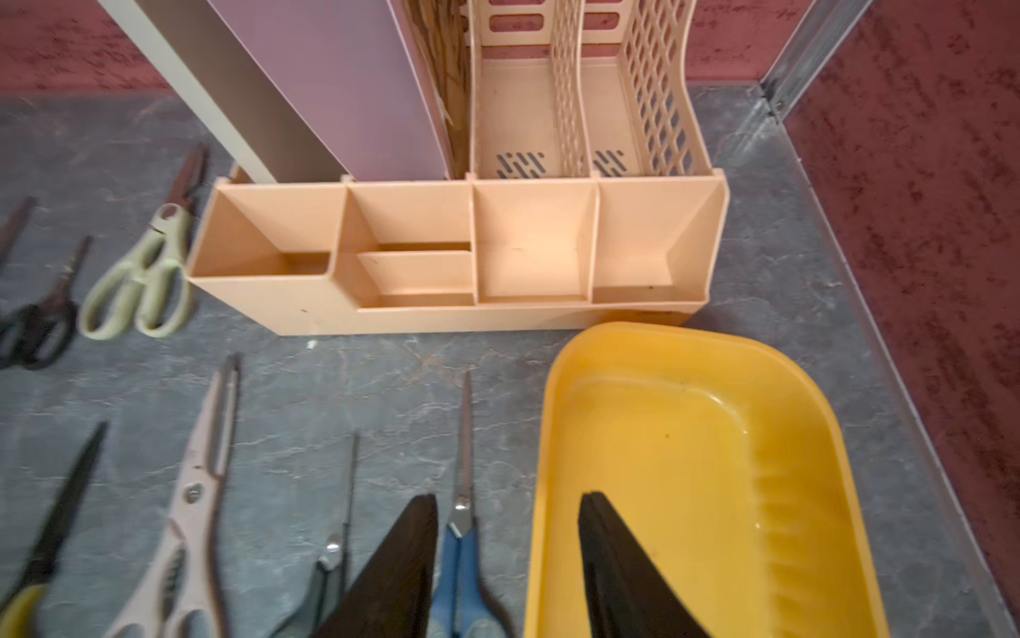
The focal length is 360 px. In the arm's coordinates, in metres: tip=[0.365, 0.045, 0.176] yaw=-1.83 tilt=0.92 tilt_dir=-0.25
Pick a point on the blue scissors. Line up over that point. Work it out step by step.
Blue scissors: at (458, 605)
Where the gripper would land: (509, 511)
Offset right in the image ≈ -0.032 m
Offset up in the image ≈ -0.049 m
Image right, in the arm's axes = (cos(yaw), sin(yaw)) = (cos(-1.83), sin(-1.83)) = (-0.256, -0.967)
Image up, in the arm's axes = (-sin(yaw), cos(yaw)) = (0.967, -0.256)
Move = offset right × image right + offset up × image up = -0.032 × (-0.256, -0.967) + (-0.049) × (0.967, -0.256) = (-0.039, 0.043) m
Goal = tip + move = (0.365, 0.045) + (-0.039, 0.043) = (0.326, 0.088) m
Distance to move = √((-0.039)² + 0.043²) = 0.058 m
Lined up before the move (within 0.02 m)? 0.058 ≥ 0.02, so no
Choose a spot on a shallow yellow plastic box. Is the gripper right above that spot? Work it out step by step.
Shallow yellow plastic box: at (688, 421)
Where the gripper would land: (509, 511)
Offset right in the image ≈ 0.133 m
Offset up in the image ≈ 0.056 m
Image right, in the arm's axes = (cos(yaw), sin(yaw)) = (cos(-1.83), sin(-1.83)) = (-0.256, -0.967)
Image up, in the arm's axes = (-sin(yaw), cos(yaw)) = (0.967, -0.256)
Move = offset right × image right + offset up × image up = 0.133 × (-0.256, -0.967) + 0.056 × (0.967, -0.256) = (0.020, -0.143) m
Goal = tip + move = (0.365, 0.045) + (0.020, -0.143) = (0.385, -0.098) m
Distance to move = √(0.020² + (-0.143)²) = 0.144 m
Lined up (within 0.02 m)? 0.144 ≥ 0.02, so no
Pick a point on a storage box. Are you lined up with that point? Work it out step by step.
Storage box: at (575, 233)
Where the gripper would land: (509, 511)
Offset right in the image ≈ 0.048 m
Offset up in the image ≈ 0.166 m
Image right, in the arm's axes = (cos(yaw), sin(yaw)) = (cos(-1.83), sin(-1.83)) = (-0.256, -0.967)
Image up, in the arm's axes = (-sin(yaw), cos(yaw)) = (0.967, -0.256)
Move = offset right × image right + offset up × image up = 0.048 × (-0.256, -0.967) + 0.166 × (0.967, -0.256) = (0.148, -0.089) m
Goal = tip + move = (0.365, 0.045) + (0.148, -0.089) = (0.513, -0.044) m
Distance to move = √(0.148² + (-0.089)²) = 0.173 m
Lined up (within 0.02 m)? 0.173 ≥ 0.02, so no
